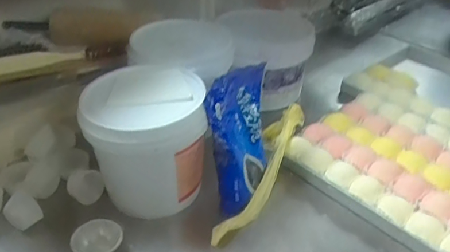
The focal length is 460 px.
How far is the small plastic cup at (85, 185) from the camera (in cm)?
77.3
